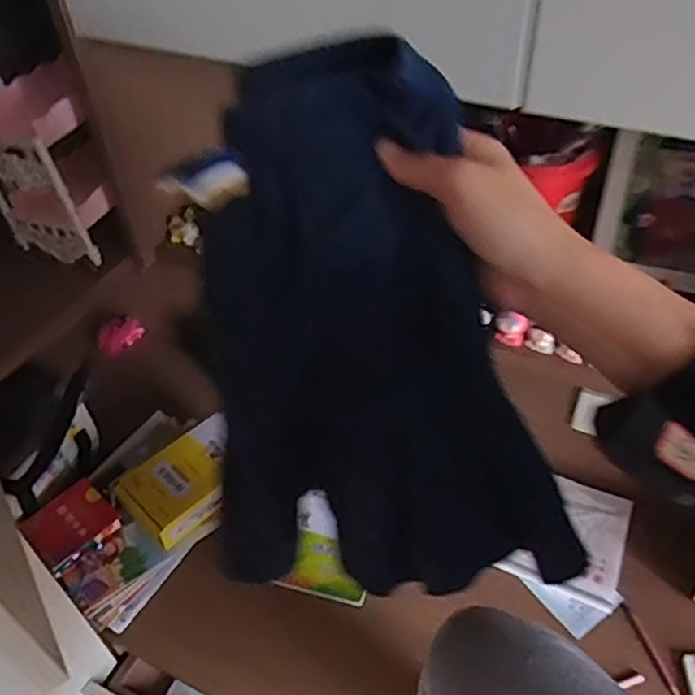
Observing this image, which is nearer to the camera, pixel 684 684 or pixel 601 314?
pixel 601 314

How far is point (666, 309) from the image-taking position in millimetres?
306

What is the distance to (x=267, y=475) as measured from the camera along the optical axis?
0.42 meters

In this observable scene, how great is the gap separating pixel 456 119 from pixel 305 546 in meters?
0.28

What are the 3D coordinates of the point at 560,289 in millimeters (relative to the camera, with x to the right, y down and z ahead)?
(104, -28, 313)

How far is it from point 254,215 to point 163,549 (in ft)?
2.53

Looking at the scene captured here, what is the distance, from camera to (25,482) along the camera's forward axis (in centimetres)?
94.9

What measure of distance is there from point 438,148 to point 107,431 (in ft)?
4.10

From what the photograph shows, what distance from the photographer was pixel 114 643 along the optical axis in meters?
0.98

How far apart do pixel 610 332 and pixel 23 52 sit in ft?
2.76

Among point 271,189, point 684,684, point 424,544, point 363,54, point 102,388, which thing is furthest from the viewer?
point 102,388

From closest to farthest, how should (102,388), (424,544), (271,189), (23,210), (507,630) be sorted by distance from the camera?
(271,189), (424,544), (507,630), (23,210), (102,388)

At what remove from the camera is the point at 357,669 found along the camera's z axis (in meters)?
0.89

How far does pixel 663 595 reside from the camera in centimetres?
94.3

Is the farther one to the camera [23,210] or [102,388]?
[102,388]

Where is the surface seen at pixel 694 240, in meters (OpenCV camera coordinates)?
(0.375, -0.116, 0.691)

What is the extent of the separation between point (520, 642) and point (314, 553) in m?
0.17

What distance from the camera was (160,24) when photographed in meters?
0.56

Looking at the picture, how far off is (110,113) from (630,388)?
561 mm

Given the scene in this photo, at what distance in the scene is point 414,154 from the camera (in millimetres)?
332

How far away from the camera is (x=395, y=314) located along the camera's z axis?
377 millimetres

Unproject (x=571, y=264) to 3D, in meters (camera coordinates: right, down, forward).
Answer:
(0.107, -0.040, 0.306)
